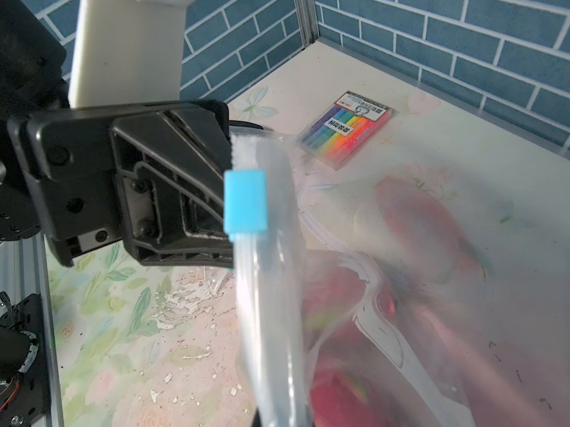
By my estimate, pixel [144, 384] is 367 millimetres from the camera.
From the lens, pixel [126, 204] is about 122 millimetres away.
Given pixel [156, 413] and pixel [478, 30], the farther one from the lens is pixel [478, 30].
Between pixel [398, 72] and pixel [190, 412], the more distant from the lens is pixel [398, 72].
The distance between the lens and pixel [544, 48] is 370 millimetres.
The distance of pixel [144, 384] from pixel [544, 48] is about 628 millimetres.
